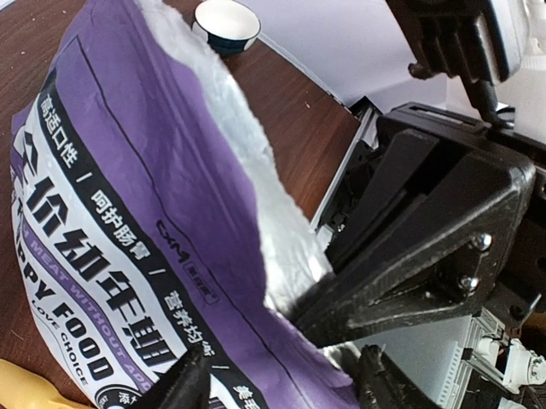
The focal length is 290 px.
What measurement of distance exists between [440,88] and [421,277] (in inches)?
20.55

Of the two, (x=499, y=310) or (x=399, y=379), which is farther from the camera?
(x=499, y=310)

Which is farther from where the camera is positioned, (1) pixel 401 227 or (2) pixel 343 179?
(2) pixel 343 179

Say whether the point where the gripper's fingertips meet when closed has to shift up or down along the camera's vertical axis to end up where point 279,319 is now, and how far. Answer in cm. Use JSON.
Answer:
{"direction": "up", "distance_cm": 2.2}

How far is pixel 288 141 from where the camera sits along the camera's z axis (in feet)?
1.481

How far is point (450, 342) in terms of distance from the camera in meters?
0.511

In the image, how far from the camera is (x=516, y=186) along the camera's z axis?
0.201ft

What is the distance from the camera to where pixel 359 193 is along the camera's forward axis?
0.452m

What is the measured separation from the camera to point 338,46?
0.489 metres

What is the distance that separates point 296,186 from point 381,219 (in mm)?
353

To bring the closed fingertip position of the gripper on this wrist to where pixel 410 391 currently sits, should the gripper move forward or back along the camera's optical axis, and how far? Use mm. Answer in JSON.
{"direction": "back", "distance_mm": 34}

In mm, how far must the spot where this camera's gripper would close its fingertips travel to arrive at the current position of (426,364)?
533

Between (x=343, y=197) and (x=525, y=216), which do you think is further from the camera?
(x=343, y=197)

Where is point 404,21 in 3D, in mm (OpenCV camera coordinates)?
(35, -54, 64)

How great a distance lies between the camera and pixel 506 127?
77 millimetres

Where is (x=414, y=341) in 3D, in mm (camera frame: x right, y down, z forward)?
(251, 241, 463)

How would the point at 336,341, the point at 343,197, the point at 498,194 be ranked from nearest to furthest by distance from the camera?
the point at 498,194
the point at 336,341
the point at 343,197

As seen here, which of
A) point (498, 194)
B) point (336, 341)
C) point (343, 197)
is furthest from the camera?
point (343, 197)

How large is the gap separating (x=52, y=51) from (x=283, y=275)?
1.647 feet

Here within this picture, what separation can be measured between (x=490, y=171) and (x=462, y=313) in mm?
57

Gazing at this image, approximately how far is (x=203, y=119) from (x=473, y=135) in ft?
0.295

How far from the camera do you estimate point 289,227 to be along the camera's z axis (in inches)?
2.91

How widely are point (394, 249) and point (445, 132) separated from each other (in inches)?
1.99

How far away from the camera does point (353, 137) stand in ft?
1.709

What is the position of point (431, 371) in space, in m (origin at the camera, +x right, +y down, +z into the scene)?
(0.306, 0.322, 0.466)

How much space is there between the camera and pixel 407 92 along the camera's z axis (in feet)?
1.657

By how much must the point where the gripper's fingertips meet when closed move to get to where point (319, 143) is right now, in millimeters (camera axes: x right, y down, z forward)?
(66, -172, 385)
